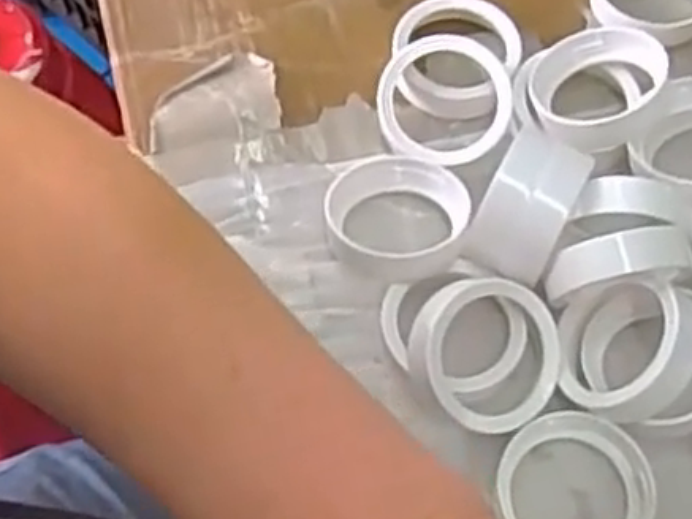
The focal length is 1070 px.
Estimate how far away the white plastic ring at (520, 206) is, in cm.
38.4
